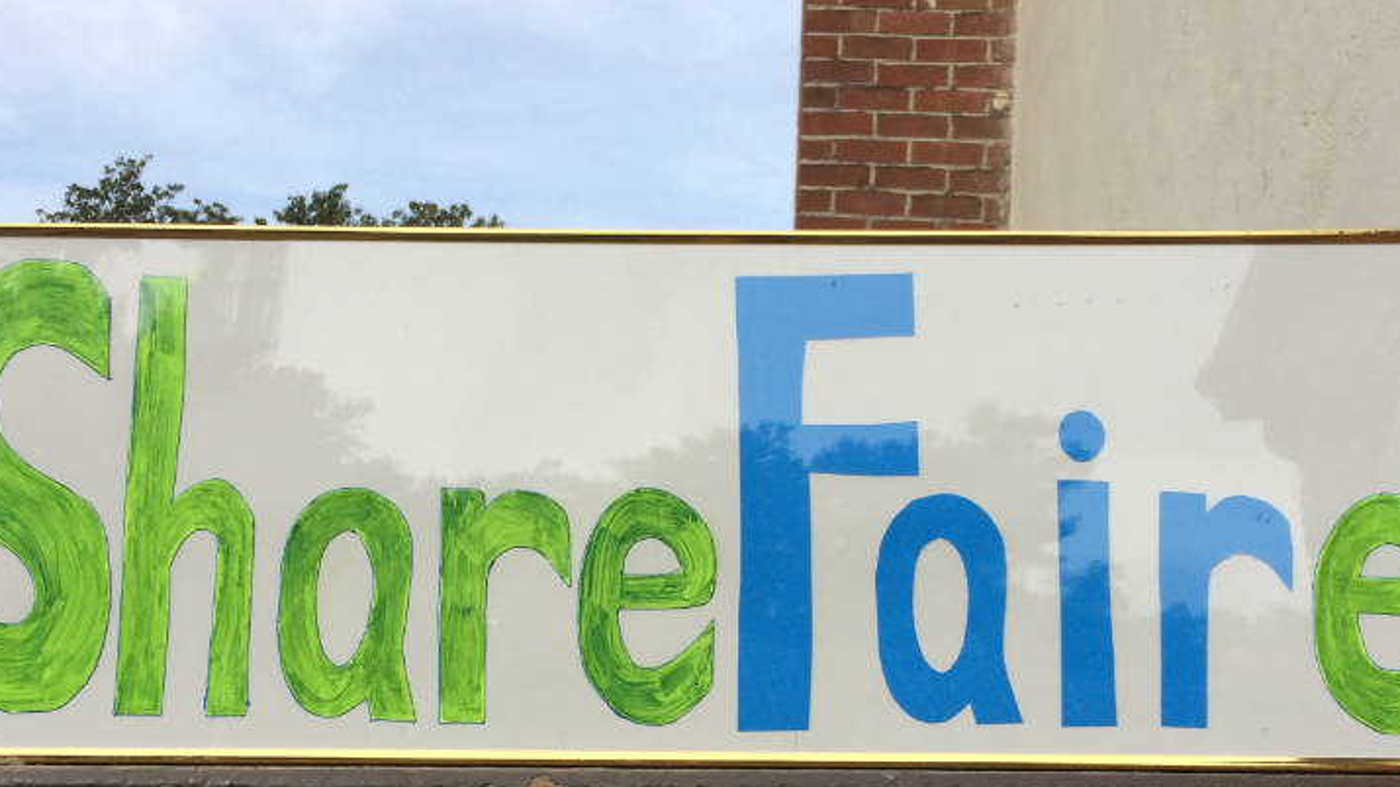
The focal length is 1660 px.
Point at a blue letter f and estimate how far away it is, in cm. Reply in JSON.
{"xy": [793, 466], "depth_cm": 91.4}
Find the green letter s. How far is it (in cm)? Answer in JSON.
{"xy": [16, 492], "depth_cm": 91.3}
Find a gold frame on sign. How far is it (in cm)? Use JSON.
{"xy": [727, 762], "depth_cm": 89.4}
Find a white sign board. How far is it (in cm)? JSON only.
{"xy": [703, 504], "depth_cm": 91.2}
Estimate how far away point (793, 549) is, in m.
0.908
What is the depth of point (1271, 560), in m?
0.907
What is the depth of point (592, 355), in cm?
92.4
